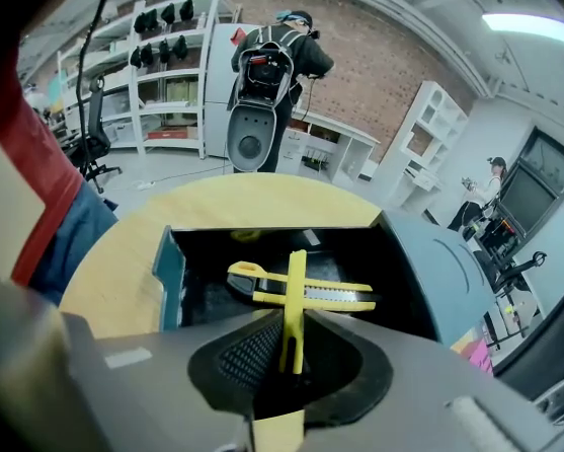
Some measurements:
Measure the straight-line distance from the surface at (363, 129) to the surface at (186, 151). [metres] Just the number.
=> 2.5
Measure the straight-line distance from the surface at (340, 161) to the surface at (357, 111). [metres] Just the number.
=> 0.8
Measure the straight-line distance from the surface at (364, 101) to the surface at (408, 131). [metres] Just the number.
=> 0.8
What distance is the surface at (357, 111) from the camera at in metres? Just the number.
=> 1.8
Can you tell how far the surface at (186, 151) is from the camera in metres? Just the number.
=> 1.8
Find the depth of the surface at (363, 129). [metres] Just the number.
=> 1.9
